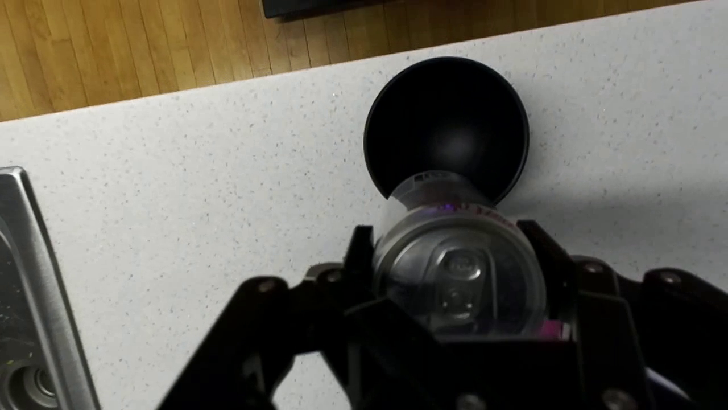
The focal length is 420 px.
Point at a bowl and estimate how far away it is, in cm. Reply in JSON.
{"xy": [443, 114], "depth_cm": 35.1}
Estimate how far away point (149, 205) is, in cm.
40.0
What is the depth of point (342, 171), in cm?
38.1
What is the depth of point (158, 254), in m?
0.409
